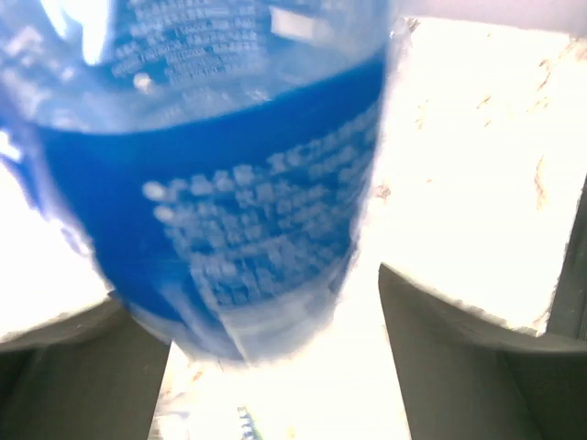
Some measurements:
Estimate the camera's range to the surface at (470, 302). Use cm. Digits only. 38
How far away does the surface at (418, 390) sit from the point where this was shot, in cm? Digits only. 10
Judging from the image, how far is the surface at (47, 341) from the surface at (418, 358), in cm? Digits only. 9
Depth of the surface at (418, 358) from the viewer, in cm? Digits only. 10
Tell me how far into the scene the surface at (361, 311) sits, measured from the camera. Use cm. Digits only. 40
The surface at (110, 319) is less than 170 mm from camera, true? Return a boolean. true
